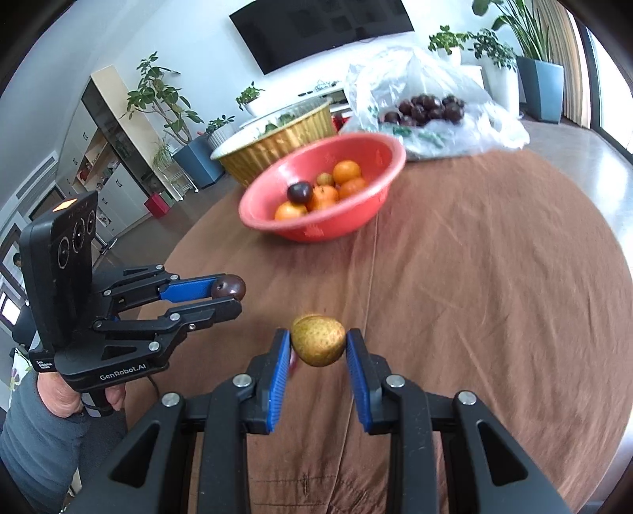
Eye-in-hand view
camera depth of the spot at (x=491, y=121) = 18.2 centimetres
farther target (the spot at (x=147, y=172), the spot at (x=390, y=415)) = The spot at (x=147, y=172)
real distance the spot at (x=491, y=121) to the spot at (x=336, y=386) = 31.4 centimetres
